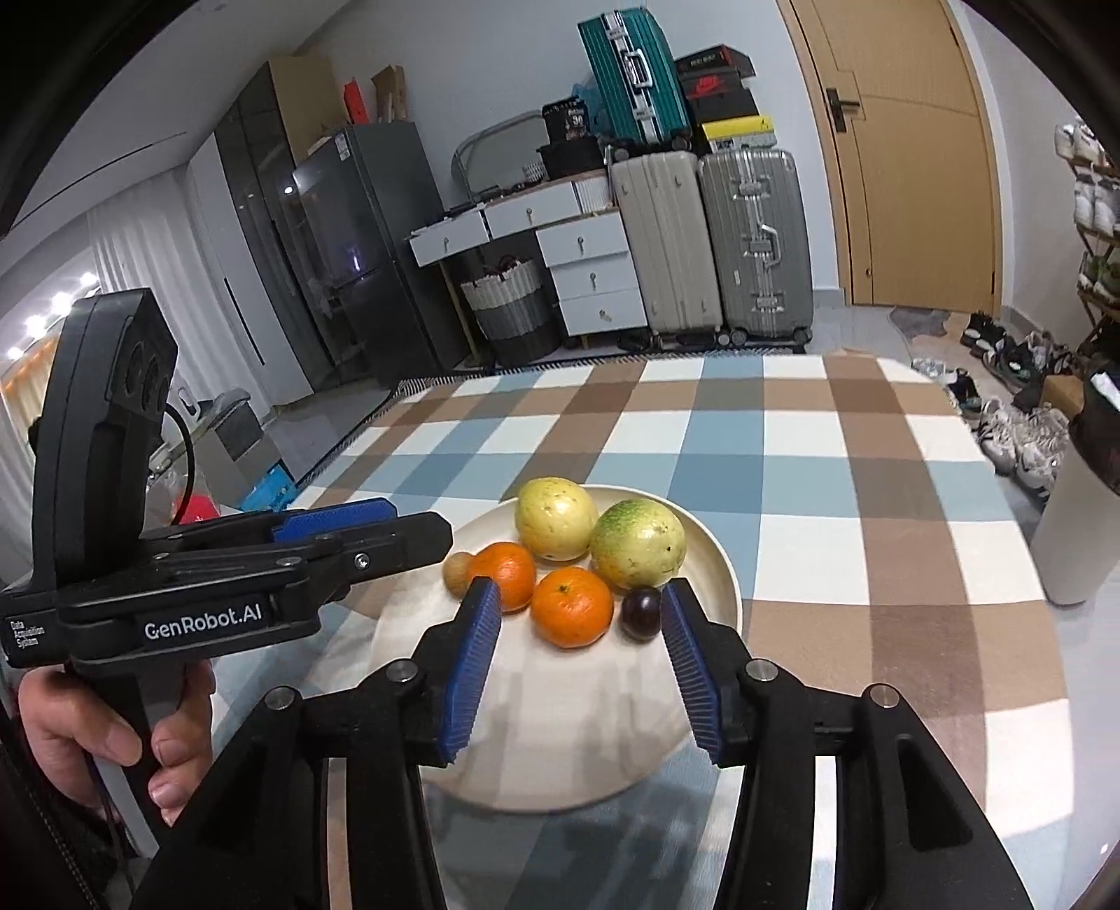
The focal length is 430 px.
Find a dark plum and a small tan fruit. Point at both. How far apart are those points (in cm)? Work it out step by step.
Dark plum: at (642, 613), depth ≈ 19.7 cm
Small tan fruit: at (459, 571), depth ≈ 24.8 cm
Gap across the image ≈ 10.3 cm
Depth gap = 24.8 - 19.7 = 5.1 cm
Total distance = sqrt(gap across the image^2 + depth gap^2) = sqrt(10.3^2 + 5.1^2) = 11.5 cm
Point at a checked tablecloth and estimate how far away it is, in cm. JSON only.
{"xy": [841, 491], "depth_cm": 25.0}
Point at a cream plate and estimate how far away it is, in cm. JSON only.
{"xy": [561, 757], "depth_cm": 16.6}
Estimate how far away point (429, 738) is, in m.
0.06
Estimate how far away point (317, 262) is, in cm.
197.3
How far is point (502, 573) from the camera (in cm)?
22.7
